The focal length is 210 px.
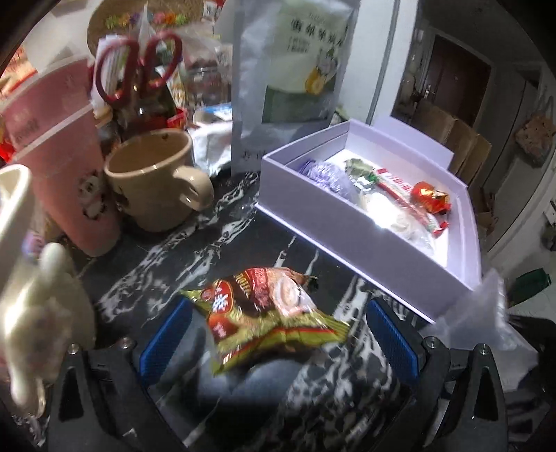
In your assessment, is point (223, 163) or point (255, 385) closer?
point (255, 385)

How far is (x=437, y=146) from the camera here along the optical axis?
0.38 m

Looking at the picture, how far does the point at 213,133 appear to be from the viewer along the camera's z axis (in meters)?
0.21

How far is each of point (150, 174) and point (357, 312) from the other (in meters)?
0.19

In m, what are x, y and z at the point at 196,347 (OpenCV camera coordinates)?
(-0.057, 0.078, 0.128)

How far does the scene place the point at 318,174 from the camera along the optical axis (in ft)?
0.68

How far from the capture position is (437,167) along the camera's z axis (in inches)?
9.72

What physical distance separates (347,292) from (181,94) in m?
0.33

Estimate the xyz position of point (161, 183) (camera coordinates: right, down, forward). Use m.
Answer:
(-0.089, -0.040, 0.144)

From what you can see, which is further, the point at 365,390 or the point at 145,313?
the point at 145,313

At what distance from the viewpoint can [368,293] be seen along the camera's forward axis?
0.557 ft

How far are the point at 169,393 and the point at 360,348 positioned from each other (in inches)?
5.63

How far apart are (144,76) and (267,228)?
18.7cm

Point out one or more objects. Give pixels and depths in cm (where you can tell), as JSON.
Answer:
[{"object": "black marble counter", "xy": [222, 243], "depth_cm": 18.9}, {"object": "white character-shaped kettle", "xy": [38, 306]}, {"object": "beige mug", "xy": [153, 181], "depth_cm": 13.8}, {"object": "tall silver pouch", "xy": [288, 77], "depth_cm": 18.4}]

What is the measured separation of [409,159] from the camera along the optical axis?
10.75 inches

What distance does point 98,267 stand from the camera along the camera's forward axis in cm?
15.1

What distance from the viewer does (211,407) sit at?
101mm

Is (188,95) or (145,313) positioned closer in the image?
(145,313)
